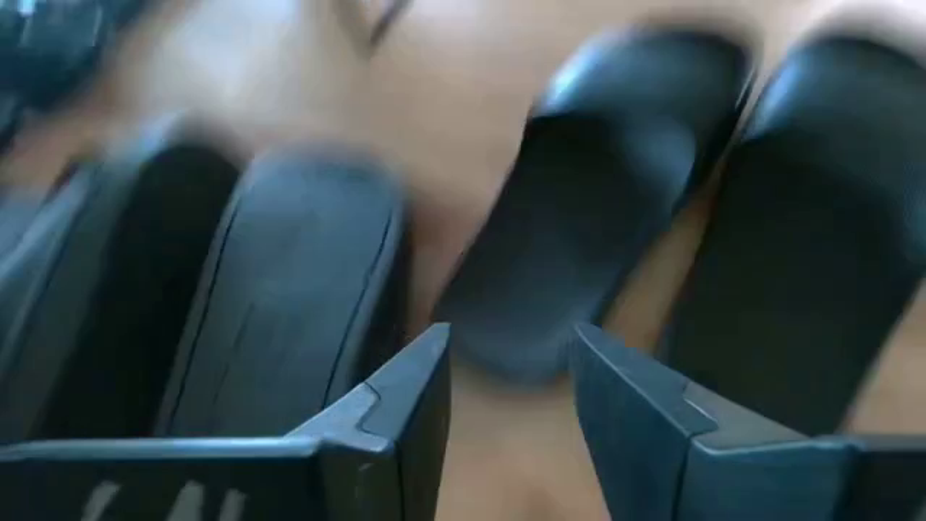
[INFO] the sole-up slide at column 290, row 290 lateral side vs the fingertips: Left.
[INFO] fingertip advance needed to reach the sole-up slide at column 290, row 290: 4 inches.
